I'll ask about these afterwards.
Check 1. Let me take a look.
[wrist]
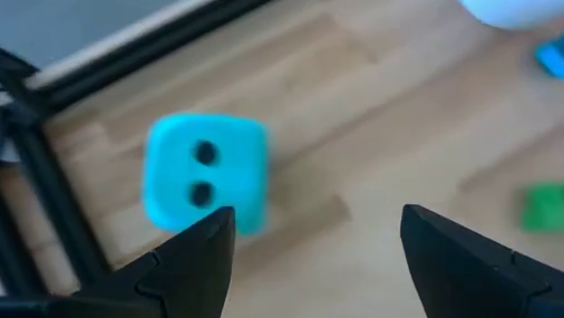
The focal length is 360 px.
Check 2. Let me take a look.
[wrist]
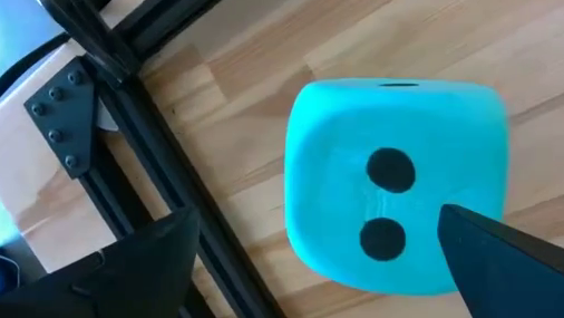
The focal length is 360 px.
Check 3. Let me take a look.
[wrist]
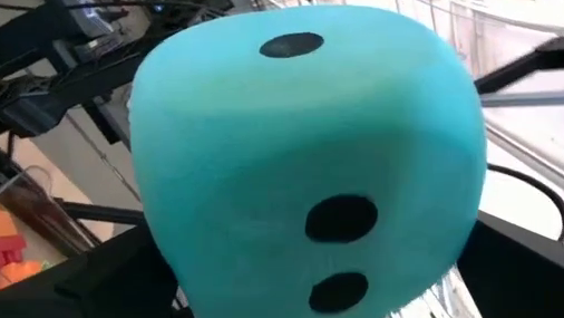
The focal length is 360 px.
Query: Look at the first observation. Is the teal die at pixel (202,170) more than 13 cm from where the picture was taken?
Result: yes
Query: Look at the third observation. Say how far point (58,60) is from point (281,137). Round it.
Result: Best guess: 102 cm.
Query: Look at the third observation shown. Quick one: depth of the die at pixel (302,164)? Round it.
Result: 6 cm or so.
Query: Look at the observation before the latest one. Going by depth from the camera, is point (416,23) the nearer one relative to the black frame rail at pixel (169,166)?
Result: yes
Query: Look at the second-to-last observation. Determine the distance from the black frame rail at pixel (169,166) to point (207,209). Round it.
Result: approx 4 cm
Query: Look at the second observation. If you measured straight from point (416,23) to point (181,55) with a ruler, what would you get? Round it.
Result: Looks like 14 cm.
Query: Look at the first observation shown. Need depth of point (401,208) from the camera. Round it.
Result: Depth: 32 cm.
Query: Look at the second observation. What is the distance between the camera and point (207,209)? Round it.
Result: I'd estimate 24 cm.
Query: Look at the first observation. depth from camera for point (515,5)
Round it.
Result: Roughly 29 cm.
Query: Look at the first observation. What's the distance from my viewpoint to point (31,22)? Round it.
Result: Close to 34 cm.
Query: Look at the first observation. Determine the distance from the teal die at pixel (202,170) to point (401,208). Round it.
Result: Straight line: 18 cm.
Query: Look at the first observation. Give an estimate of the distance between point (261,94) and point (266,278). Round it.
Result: Roughly 16 cm.
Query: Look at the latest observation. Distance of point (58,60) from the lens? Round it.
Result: Maybe 88 cm.
